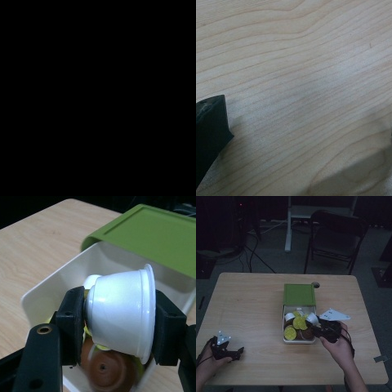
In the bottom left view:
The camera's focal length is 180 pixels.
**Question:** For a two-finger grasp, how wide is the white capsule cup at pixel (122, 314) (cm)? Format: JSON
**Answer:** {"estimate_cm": 3.2}

